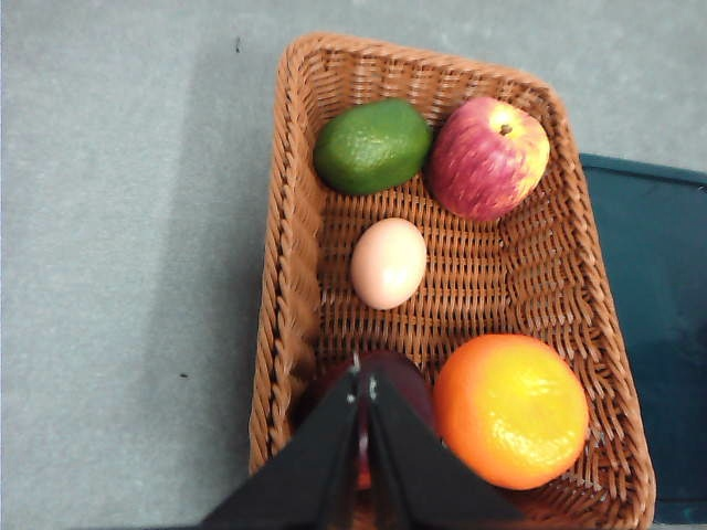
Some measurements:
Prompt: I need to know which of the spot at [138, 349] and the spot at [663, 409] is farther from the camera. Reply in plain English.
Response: the spot at [663, 409]

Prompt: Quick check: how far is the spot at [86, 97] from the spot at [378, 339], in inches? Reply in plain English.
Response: About 9.9 in.

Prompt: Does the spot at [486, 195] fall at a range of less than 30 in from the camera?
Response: yes

